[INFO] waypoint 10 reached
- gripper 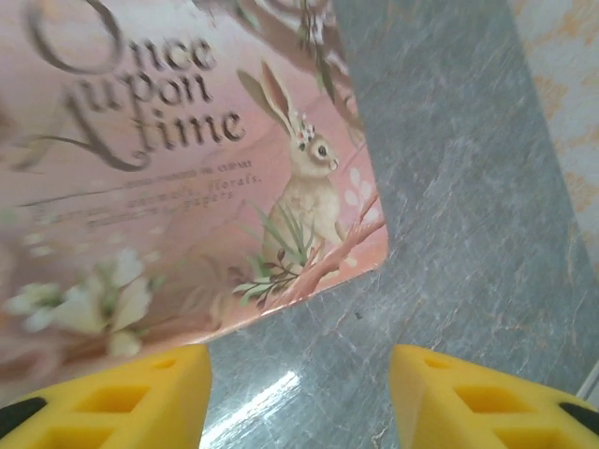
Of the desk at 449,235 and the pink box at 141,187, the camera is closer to the pink box.
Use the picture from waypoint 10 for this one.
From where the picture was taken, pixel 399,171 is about 303 mm away.
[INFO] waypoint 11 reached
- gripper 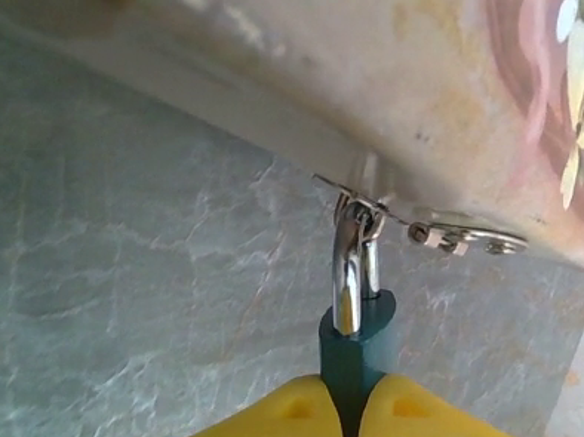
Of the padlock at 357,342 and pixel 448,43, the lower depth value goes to pixel 448,43.
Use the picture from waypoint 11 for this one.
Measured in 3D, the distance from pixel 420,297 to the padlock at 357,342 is 171 mm.
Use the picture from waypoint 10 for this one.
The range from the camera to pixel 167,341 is 121 mm.
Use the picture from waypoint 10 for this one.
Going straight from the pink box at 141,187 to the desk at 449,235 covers 280 mm.
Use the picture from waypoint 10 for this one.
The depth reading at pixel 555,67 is 478 mm.
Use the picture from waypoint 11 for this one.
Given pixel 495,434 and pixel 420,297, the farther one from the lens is pixel 420,297.
